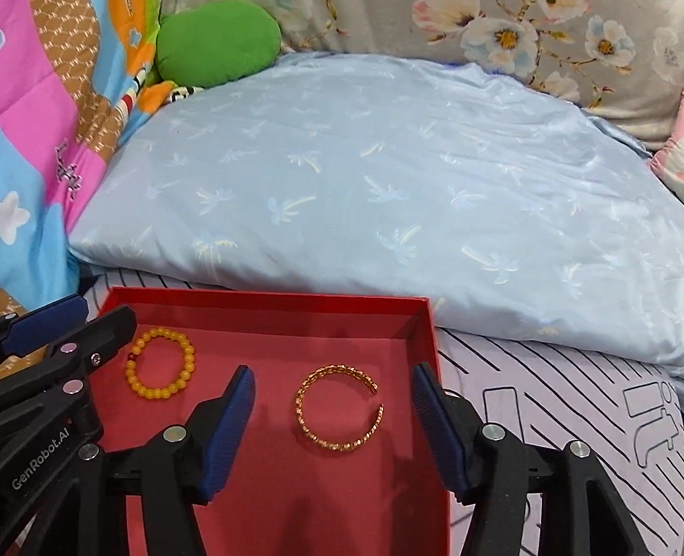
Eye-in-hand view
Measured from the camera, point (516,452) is 6.3 centimeters away.
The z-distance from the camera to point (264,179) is 30.7 centimeters.
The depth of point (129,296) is 20.7 centimeters.
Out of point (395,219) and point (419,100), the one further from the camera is point (419,100).
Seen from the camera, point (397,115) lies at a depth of 43.7 centimeters.
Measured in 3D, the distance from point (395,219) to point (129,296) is 23.1 centimeters.
